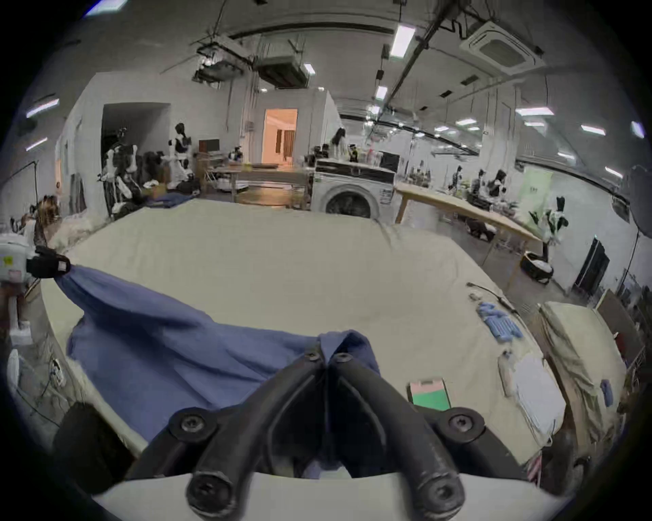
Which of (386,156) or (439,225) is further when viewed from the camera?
(386,156)

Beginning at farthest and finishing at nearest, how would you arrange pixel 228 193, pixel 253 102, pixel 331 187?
1. pixel 253 102
2. pixel 228 193
3. pixel 331 187

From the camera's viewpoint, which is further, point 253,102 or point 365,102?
point 365,102

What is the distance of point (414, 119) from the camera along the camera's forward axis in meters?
6.004

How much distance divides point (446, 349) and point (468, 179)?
6.889 meters

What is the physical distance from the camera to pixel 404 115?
19.762 ft

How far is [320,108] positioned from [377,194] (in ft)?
18.085

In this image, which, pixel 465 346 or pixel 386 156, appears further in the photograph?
pixel 386 156

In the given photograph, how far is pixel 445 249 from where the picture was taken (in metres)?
0.841

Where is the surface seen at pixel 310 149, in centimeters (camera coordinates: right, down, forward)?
(-49.2, -355.9, 549.3)

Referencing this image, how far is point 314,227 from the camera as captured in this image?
2.764ft

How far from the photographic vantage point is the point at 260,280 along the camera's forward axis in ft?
1.575

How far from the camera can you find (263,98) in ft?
15.203

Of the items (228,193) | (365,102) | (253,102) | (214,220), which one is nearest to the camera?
(214,220)

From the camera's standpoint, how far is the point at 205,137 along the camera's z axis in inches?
161.24

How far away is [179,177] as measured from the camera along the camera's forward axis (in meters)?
2.886

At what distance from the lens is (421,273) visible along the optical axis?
604 millimetres

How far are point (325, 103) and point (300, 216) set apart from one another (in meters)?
5.989

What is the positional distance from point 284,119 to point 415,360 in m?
7.003

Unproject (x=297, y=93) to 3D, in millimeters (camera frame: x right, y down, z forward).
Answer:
(-906, -5286, 4555)

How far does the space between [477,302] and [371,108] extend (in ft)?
27.826

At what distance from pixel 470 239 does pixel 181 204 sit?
439.6cm

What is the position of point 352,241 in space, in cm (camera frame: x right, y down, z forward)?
(10.4, -7.5, 75.4)
